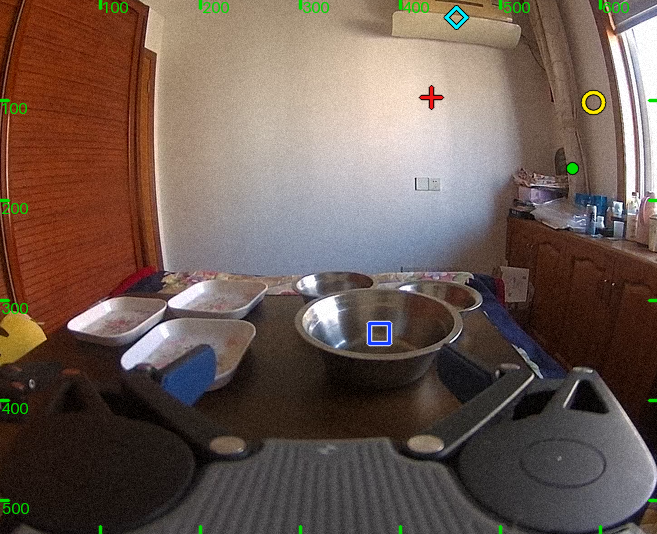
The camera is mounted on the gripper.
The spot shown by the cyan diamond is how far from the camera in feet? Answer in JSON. {"estimate_ft": 4.8}
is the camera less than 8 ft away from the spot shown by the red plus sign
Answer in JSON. {"estimate": true}
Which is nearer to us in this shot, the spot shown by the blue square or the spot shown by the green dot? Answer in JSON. {"estimate": "spot shown by the blue square"}
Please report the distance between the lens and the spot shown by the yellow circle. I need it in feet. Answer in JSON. {"estimate_ft": 4.1}
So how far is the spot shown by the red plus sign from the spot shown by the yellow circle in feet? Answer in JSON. {"estimate_ft": 3.3}
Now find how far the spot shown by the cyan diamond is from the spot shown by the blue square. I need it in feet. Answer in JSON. {"estimate_ft": 6.6}
